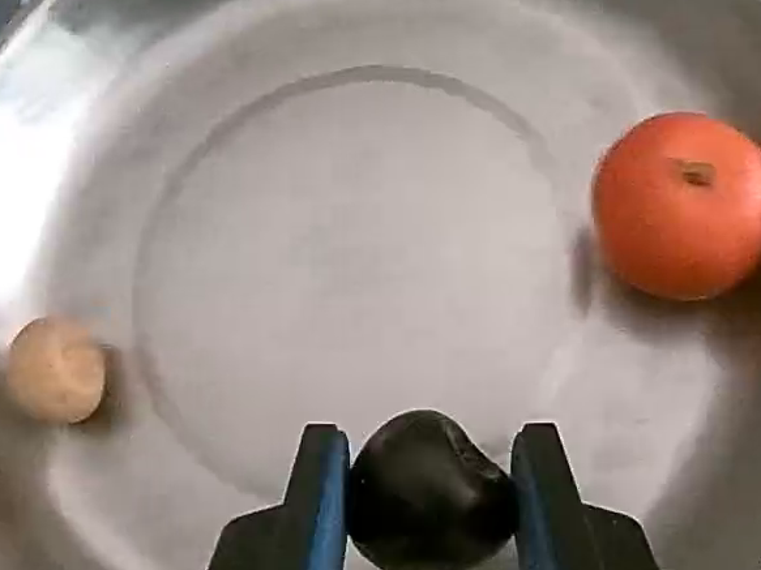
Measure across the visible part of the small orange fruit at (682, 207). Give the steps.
Real size ≈ 3.7 cm
Edge pixels: (670, 297), (696, 114)
Apparent size = √((696 - 670)² + (297 - 114)²) = 185 px
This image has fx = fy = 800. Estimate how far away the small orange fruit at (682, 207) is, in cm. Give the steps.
Depth = focal length × real size / apparent size = 800 × 3.7 / 185 = 16.0 cm
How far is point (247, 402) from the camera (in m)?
0.181
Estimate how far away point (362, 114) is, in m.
0.207
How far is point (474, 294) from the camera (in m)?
0.182
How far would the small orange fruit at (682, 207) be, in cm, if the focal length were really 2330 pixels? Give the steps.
Depth = focal length × real size / apparent size = 2330 × 3.7 / 185 = 46.6 cm
